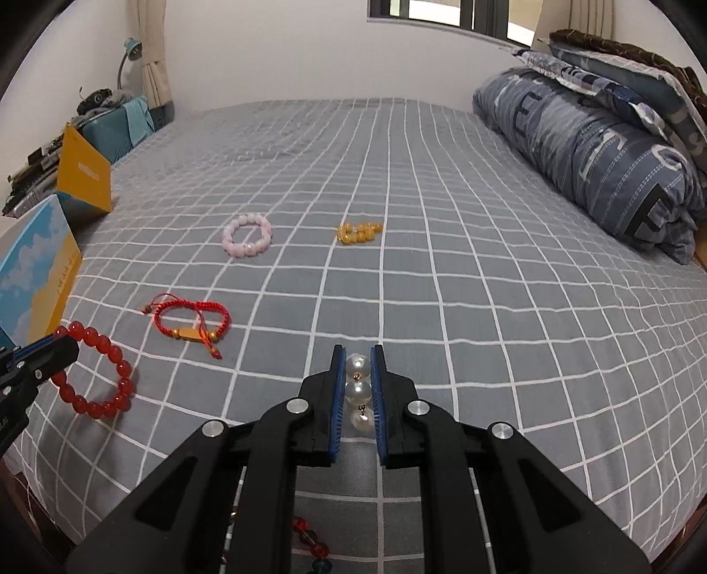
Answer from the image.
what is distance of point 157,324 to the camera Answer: 18.1 centimeters
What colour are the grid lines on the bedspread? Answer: White
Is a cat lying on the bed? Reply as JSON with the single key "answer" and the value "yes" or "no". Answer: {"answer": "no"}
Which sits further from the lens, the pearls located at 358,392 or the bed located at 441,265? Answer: The bed
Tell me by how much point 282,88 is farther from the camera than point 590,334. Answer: 70.5 centimeters
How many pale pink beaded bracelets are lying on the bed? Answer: One
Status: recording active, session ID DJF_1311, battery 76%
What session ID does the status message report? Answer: DJF_1311
